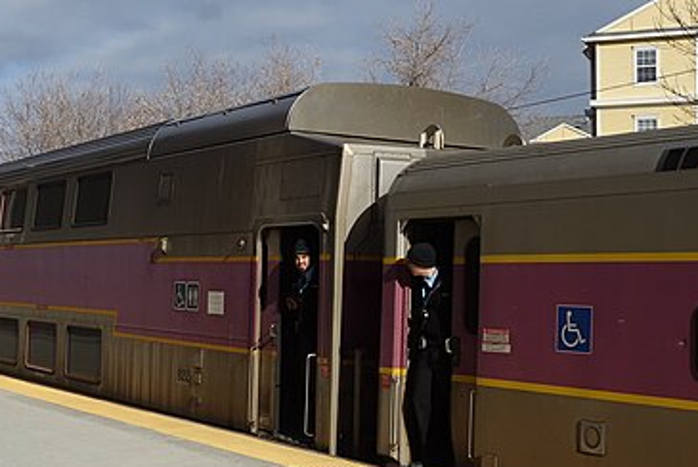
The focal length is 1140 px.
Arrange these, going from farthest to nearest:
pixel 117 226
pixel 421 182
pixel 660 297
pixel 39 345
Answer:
1. pixel 39 345
2. pixel 117 226
3. pixel 421 182
4. pixel 660 297

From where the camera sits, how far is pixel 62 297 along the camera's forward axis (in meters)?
14.2

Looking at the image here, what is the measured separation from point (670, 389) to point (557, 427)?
0.89m

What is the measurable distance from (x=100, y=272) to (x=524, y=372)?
677 cm

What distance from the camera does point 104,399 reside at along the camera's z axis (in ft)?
43.3

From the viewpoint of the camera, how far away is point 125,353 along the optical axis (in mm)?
12574

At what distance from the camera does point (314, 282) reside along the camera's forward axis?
9849mm

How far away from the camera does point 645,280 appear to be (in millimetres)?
7056

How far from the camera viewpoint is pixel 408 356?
8857 millimetres

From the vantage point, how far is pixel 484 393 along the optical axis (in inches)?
317

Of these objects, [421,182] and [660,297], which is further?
[421,182]

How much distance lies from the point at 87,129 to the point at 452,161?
4642 cm

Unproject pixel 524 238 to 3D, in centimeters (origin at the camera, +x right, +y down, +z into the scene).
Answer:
(116, 3, 780)

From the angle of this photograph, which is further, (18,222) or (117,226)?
(18,222)

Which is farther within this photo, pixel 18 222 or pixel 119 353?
pixel 18 222

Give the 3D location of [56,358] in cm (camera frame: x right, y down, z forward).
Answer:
(-378, 162, 1453)

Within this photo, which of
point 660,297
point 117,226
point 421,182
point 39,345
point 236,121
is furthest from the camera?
point 39,345

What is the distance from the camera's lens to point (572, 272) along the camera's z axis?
7479mm

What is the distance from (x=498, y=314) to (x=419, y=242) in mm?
1191

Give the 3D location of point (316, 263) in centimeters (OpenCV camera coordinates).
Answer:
(-29, 25, 985)

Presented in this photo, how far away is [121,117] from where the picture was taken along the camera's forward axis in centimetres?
5215

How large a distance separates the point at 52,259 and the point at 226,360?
4767 millimetres

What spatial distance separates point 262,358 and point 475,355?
2.54 meters
